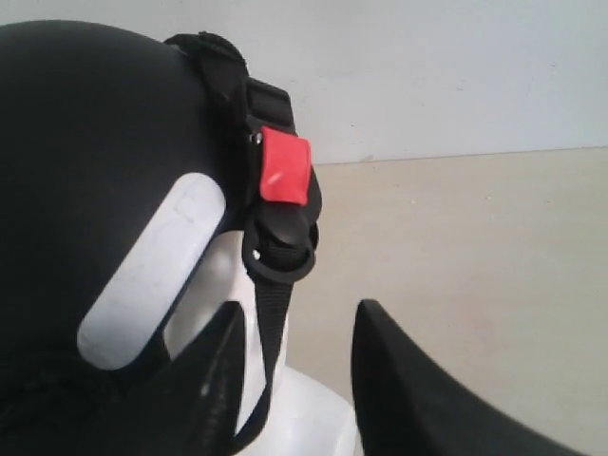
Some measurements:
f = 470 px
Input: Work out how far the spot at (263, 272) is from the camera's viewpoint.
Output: roughly 0.151 metres
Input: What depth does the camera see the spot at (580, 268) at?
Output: roughly 0.494 metres
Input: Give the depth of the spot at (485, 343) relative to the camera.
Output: roughly 0.463 metres
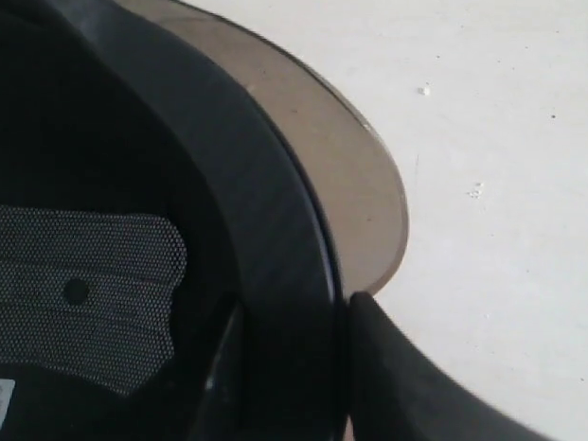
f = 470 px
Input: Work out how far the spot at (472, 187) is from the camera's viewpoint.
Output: roughly 0.242 metres
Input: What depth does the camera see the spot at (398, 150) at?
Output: roughly 0.246 metres
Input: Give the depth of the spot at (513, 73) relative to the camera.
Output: roughly 0.244 metres
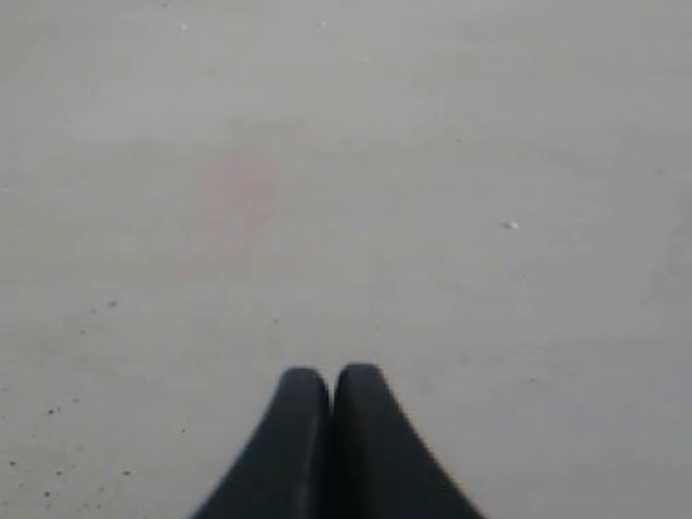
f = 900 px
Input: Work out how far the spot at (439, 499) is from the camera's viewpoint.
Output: roughly 0.086 metres
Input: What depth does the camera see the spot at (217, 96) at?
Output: roughly 0.526 metres
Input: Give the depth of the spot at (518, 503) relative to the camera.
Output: roughly 0.309 metres
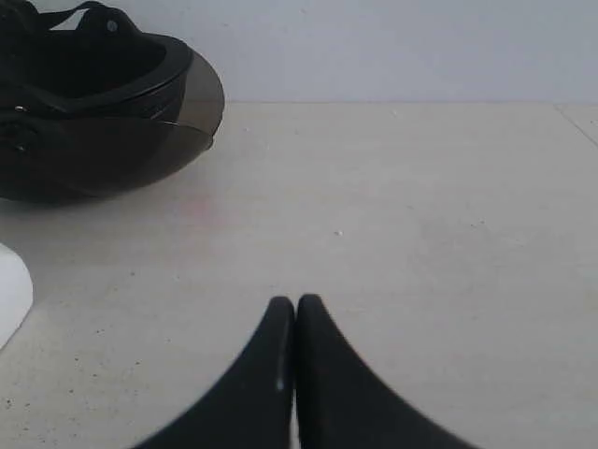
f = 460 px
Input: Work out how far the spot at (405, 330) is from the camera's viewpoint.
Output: roughly 0.334 metres
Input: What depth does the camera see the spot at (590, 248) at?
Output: roughly 0.411 metres
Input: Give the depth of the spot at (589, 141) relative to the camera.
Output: roughly 0.583 metres
